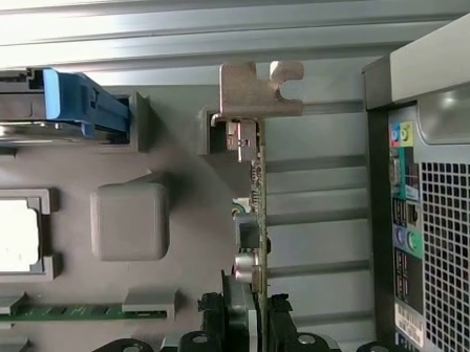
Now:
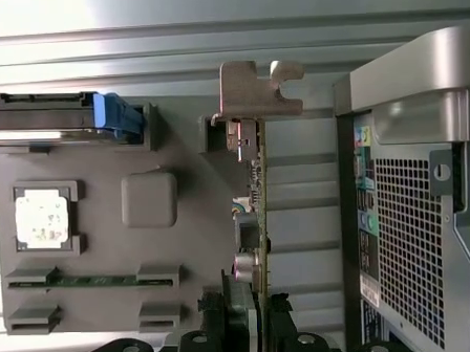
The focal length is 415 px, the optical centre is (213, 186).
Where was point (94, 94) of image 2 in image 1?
[45, 71]
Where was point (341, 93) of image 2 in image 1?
[373, 82]
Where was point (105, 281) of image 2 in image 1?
[84, 312]
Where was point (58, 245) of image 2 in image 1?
[26, 268]
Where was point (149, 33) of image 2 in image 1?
[138, 8]
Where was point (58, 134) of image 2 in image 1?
[0, 129]
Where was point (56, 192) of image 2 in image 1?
[23, 203]
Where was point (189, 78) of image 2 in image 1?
[187, 63]
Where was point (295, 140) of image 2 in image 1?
[315, 140]
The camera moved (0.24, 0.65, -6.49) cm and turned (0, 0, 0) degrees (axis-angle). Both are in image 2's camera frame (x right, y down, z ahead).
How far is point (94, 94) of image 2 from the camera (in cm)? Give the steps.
In image 1: (45, 71)
Lens distortion: small
Without the rotation = (45, 71) rotated by (0, 0, 0) degrees = (45, 71)
Parallax in x = 45 - 94 = -49 px
Pixels from centre = 45 - 213 = -168 px
Depth = (focal length · move right - pixels from centre · move ahead) / parallax = (415 · 0.24 - (-168) · (-6.49)) / (-49) = (99.6 - 1090.32) / (-49) = -990.72 / (-49) = 20.2 cm
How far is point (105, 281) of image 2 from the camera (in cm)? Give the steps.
In image 1: (84, 312)
Lens distortion: small
Without the rotation = (84, 312) rotated by (0, 0, 0) degrees = (84, 312)
Parallax in y = 312 - 281 = 31 px
Pixels from centre = 312 - 186 = 126 px
Depth = (focal length · move down - pixels from centre · move ahead) / parallax = (415 · 0.65 - 126 · (-6.49)) / 31 = (269.75 - (-817.74)) / 31 = 1087.49 / 31 = 35.1 cm
